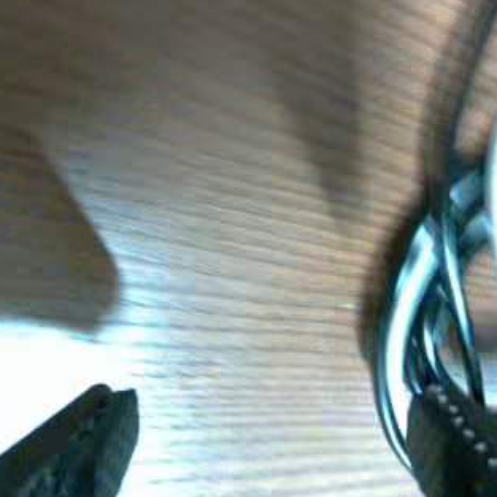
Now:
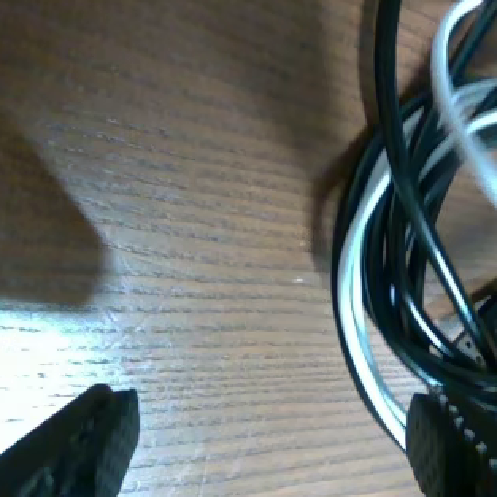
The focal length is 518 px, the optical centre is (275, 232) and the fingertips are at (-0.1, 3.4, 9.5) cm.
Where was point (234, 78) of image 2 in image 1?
[285, 127]
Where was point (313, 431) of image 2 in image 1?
[345, 454]
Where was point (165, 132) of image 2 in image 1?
[210, 169]
